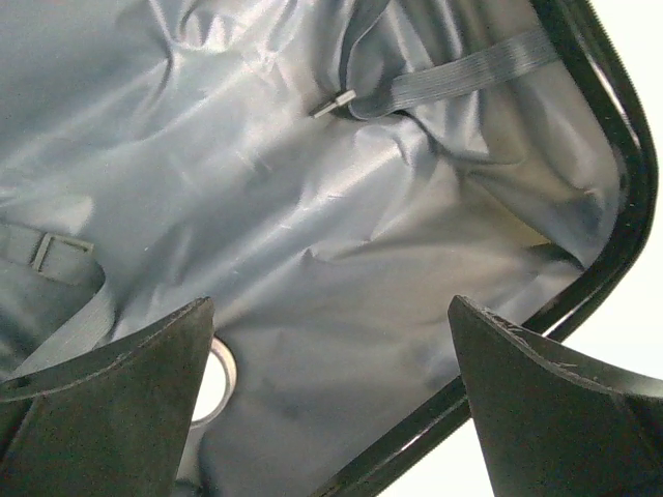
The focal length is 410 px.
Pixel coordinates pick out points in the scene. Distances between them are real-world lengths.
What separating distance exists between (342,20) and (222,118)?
0.355 ft

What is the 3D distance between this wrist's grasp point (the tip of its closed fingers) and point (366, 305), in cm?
14.1

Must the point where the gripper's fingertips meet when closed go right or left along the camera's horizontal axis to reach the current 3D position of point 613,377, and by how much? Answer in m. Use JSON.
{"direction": "right", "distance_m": 0.055}

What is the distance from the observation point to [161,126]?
28.0 cm

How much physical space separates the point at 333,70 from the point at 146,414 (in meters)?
0.262

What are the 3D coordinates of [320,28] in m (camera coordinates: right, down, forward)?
(-0.010, -0.158, 0.285)

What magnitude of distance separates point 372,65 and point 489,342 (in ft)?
0.773

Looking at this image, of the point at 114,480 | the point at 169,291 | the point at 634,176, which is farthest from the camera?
the point at 169,291

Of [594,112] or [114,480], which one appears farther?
[594,112]

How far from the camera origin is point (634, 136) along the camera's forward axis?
224mm

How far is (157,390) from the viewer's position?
10.5 cm

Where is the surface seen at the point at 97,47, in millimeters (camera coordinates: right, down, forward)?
(-150, -130, 254)

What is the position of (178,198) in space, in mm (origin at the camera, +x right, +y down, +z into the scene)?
(-111, -38, 287)

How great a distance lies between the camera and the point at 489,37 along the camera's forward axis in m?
0.249

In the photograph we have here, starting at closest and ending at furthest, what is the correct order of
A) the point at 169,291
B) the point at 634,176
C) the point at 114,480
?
the point at 114,480, the point at 634,176, the point at 169,291

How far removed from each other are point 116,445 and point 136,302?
0.211 m

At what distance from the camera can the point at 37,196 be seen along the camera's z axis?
0.267 meters

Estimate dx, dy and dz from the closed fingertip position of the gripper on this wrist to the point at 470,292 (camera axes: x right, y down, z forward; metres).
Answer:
(0.090, 0.009, 0.113)

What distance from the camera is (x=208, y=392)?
0.274 metres

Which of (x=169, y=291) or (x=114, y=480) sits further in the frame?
(x=169, y=291)

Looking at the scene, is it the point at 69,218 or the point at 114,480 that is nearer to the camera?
the point at 114,480

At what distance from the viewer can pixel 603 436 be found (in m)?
0.063

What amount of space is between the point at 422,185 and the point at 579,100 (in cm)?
11.6

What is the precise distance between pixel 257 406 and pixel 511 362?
0.726 feet

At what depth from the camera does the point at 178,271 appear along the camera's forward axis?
0.931ft

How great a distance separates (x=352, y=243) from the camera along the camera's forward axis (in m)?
0.312

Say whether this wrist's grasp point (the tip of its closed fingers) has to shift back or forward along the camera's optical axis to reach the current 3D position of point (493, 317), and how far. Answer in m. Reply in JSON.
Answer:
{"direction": "back", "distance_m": 0.031}
